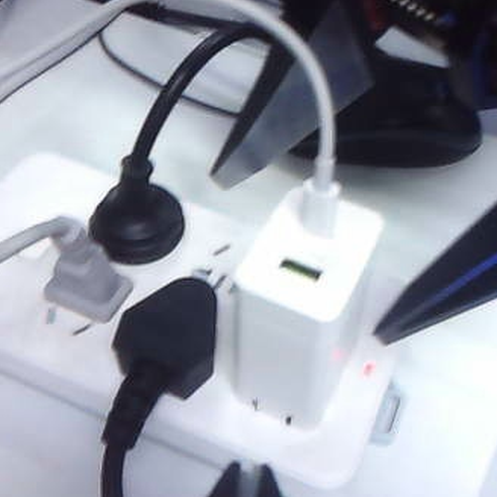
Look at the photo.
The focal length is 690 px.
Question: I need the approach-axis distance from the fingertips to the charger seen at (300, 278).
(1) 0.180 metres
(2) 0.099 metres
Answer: (2) 0.099 metres

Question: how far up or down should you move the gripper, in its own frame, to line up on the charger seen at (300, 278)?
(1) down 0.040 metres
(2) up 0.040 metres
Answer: (1) down 0.040 metres

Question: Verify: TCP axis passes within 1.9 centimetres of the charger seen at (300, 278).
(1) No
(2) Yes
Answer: (1) No

